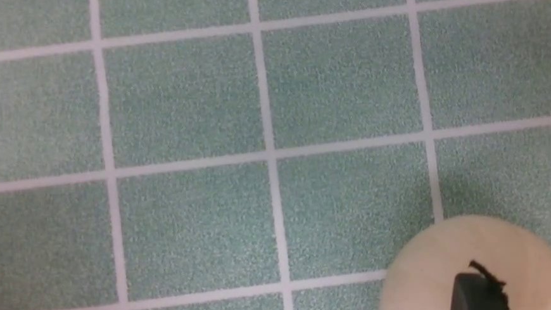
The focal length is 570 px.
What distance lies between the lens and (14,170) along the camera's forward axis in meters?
0.178

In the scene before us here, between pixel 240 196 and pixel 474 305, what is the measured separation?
8.9 centimetres

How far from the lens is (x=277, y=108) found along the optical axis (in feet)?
0.567

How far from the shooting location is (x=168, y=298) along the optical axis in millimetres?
169

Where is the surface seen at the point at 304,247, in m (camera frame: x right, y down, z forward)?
(0.008, 0.027, 0.167)

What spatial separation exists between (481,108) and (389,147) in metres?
0.030

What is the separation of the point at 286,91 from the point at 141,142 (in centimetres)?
4.6

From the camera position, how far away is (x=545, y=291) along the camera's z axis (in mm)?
129

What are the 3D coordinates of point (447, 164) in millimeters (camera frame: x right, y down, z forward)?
(51, 3, 166)

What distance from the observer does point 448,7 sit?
171 millimetres

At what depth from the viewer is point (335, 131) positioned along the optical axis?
0.170 m

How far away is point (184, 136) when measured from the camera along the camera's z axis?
174 millimetres

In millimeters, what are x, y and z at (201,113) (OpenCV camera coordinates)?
(-22, -12, 175)

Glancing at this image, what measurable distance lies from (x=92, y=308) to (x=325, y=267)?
0.069m

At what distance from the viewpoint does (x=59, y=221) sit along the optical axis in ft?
0.574

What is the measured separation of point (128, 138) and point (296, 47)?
5.7 centimetres

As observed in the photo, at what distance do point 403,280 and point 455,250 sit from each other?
1.5 cm

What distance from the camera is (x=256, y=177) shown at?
17.1 cm
